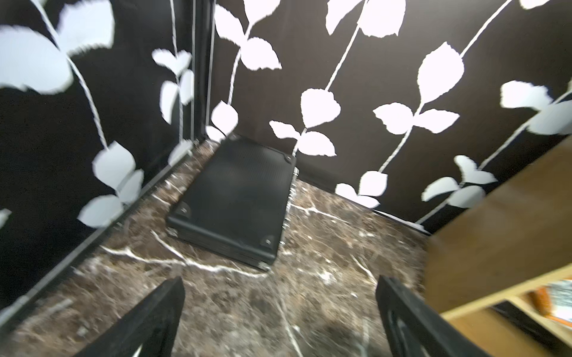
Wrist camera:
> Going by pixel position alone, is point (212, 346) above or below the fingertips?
Below.
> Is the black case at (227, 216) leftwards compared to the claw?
Yes.
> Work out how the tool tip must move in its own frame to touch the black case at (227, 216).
99 mm left, then 147 mm down, then 236 mm forward.
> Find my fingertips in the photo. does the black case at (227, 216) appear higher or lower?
Higher.
